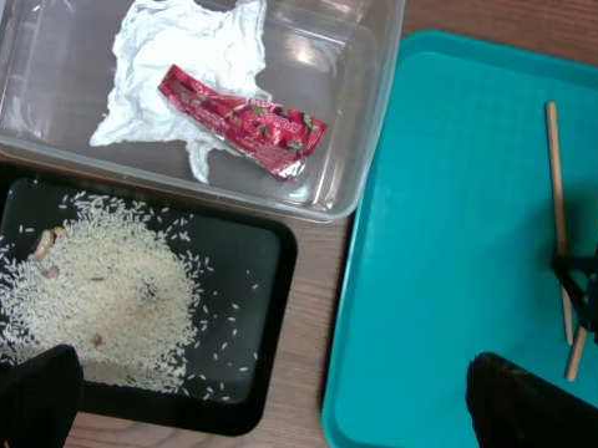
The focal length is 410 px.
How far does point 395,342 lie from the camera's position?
39.4cm

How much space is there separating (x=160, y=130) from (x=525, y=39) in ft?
1.203

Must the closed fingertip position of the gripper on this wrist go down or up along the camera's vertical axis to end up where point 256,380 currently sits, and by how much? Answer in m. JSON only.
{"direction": "down", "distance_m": 0.111}

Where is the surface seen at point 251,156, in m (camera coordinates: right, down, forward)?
(-0.040, -0.056, 0.335)

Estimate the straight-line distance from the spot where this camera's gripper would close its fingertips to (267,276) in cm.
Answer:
28.2

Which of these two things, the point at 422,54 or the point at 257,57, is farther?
the point at 422,54

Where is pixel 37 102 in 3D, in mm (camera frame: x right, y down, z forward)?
(-232, -108, 345)

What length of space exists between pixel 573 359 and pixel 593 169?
0.630 feet

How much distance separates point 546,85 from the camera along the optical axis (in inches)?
16.36

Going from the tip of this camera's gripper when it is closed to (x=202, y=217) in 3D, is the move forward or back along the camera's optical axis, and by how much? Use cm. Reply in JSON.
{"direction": "forward", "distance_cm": 27.1}

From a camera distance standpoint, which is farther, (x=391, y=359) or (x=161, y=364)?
(x=391, y=359)

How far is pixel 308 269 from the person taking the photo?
0.384 metres

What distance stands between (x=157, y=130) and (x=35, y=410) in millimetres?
285

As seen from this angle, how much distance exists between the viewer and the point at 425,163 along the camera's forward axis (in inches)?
15.66

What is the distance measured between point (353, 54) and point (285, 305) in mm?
242

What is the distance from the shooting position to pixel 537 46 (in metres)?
0.416

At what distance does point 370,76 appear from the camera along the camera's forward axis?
0.374 meters

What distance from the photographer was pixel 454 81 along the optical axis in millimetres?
402

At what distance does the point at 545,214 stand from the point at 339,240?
8.30 inches

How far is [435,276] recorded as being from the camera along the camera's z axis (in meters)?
0.400

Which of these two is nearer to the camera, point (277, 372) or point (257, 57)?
point (257, 57)

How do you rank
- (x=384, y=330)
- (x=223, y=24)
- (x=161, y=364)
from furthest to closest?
(x=384, y=330) → (x=161, y=364) → (x=223, y=24)

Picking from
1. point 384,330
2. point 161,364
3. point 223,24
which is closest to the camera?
point 223,24

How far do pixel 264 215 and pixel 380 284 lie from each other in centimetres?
12.9

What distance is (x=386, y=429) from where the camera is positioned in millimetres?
393

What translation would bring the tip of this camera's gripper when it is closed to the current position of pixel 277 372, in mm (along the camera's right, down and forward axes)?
(-15, 106, 284)

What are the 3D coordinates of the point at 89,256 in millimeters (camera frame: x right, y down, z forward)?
(-188, 30, 350)
